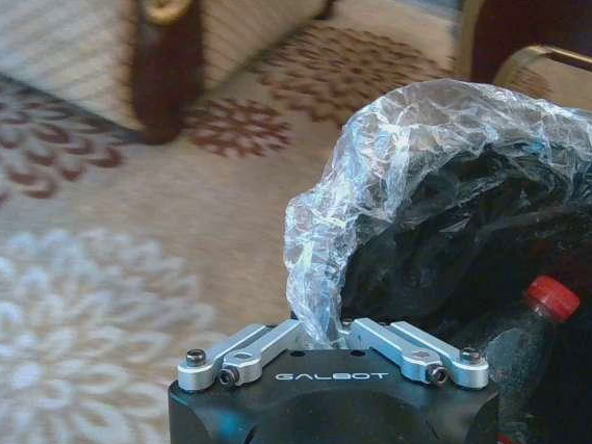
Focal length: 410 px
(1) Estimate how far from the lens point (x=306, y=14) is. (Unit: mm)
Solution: Around 1166 millimeters.
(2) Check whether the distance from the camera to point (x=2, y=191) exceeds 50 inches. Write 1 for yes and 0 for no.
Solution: 0
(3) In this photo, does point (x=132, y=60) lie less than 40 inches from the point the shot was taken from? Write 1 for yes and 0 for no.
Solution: 1
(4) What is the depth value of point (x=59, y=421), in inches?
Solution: Around 17.5 inches.
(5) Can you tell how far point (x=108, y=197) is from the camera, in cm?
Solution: Around 68.0 centimeters.
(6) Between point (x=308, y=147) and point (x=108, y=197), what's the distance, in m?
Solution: Around 0.394 meters.
